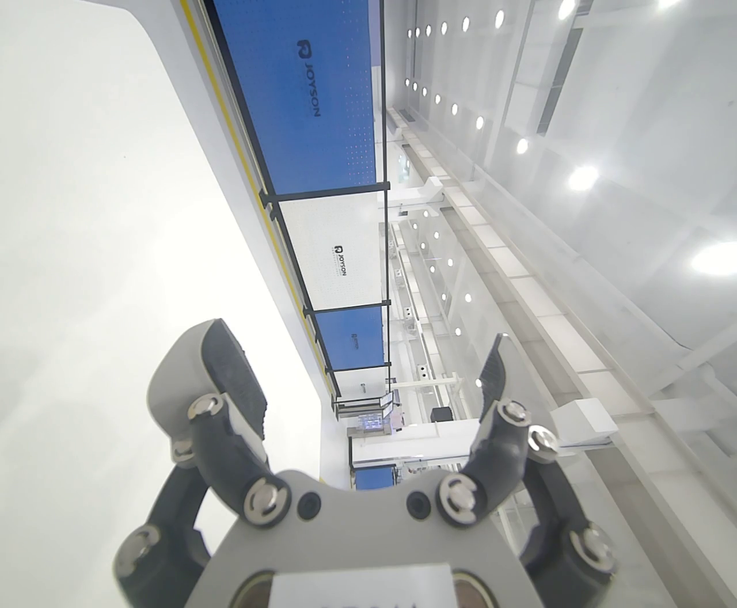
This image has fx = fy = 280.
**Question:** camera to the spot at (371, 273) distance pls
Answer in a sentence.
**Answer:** The spot at (371, 273) appears at a camera distance of 2.38 metres.

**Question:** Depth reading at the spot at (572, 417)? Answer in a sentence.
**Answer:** From where the picture was taken, the spot at (572, 417) is about 3.12 metres away.

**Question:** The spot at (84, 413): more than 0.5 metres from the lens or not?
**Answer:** No.

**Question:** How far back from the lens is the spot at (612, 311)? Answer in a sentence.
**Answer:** By my estimate, the spot at (612, 311) is 3.31 metres from the camera.

